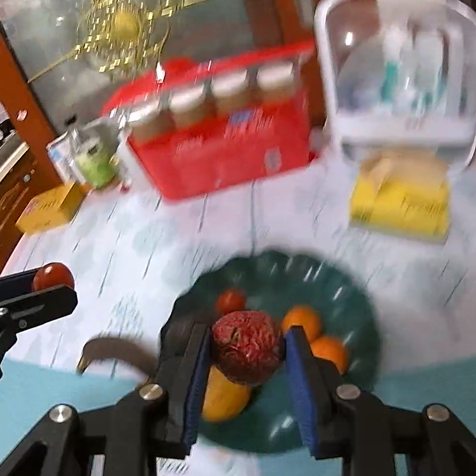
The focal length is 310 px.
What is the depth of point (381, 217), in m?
0.361
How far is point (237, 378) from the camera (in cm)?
11.4
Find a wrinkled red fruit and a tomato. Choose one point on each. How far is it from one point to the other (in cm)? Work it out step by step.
Wrinkled red fruit: pixel (245, 351), depth: about 11.1 cm
Tomato: pixel (231, 299), depth: about 34.2 cm
Gap in the image plane: about 2.3 cm
Depth gap = 34.2 - 11.1 = 23.1 cm
Total distance = sqrt(gap in the image plane^2 + depth gap^2) = sqrt(2.3^2 + 23.1^2) = 23.2 cm
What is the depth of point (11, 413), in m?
0.324
